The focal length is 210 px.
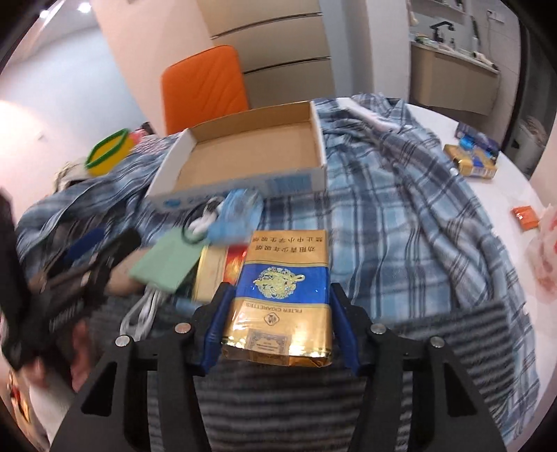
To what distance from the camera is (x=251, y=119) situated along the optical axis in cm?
34.1

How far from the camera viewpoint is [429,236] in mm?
170

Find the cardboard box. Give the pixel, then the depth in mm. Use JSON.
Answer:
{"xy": [243, 156], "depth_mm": 315}

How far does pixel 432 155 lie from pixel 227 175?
0.28 meters

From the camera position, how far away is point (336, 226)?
0.20m

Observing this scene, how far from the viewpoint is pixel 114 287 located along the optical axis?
180 mm

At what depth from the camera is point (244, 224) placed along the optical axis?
0.641 ft

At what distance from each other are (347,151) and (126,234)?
279 mm

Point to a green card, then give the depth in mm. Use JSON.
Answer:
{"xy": [167, 264], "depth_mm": 194}

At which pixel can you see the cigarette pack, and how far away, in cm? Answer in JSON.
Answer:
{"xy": [278, 296], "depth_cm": 10.1}

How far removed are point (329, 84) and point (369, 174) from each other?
95.0 centimetres

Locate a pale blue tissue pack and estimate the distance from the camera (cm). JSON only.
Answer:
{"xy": [240, 212], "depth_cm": 20.6}

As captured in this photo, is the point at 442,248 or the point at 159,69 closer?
the point at 442,248

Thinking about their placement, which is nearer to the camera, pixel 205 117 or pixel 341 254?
pixel 341 254

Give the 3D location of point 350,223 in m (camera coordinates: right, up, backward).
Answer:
(0.073, 0.009, -0.205)

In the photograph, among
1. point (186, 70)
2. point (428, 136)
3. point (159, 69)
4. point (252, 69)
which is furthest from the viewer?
point (159, 69)

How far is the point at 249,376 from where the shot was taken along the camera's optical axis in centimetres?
12.0

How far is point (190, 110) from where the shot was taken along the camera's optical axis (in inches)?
24.01

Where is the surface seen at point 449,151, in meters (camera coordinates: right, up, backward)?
(0.245, 0.116, -0.216)

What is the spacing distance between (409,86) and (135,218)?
61.71 inches

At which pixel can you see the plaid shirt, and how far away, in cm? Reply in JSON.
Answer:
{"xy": [400, 226], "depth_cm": 19.1}

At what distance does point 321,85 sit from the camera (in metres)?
0.88
